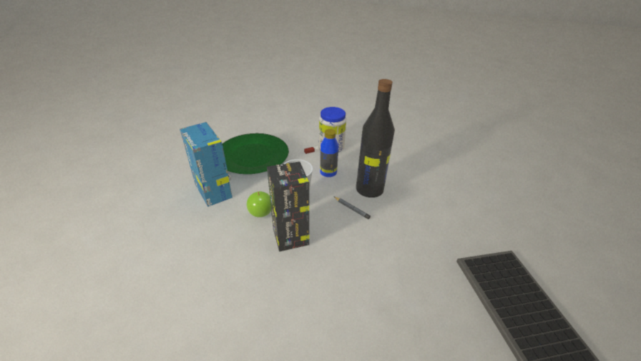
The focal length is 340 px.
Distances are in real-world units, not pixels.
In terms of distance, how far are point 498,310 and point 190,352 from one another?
553mm

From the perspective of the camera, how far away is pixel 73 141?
41.78 inches

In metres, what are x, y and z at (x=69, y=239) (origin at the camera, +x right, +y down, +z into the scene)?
(-0.561, 0.132, 0.753)

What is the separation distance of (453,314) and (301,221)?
341 mm

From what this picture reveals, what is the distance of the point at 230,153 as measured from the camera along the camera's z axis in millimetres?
1017

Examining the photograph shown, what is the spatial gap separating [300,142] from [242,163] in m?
0.203

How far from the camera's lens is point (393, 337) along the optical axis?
59.5 cm

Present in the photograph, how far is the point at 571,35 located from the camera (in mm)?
2106

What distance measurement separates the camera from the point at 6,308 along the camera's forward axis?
24.54 inches

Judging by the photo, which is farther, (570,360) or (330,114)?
(330,114)

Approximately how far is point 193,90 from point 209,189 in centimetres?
71.9

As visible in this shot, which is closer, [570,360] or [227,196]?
[570,360]

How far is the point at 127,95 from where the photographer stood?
132.1cm

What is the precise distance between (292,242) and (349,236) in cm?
13.6

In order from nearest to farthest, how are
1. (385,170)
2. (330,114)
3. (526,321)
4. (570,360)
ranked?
(570,360), (526,321), (385,170), (330,114)

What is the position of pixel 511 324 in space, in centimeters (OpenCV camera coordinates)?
(34.1, 25.7, 60.2)

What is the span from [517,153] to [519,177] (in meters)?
0.131

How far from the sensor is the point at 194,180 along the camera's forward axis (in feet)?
2.900

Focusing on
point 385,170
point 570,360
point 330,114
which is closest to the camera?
point 570,360

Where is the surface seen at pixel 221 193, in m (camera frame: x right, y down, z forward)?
(-0.248, 0.031, 0.842)

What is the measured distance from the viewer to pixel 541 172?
98.3 centimetres

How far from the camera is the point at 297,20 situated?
225.1 centimetres
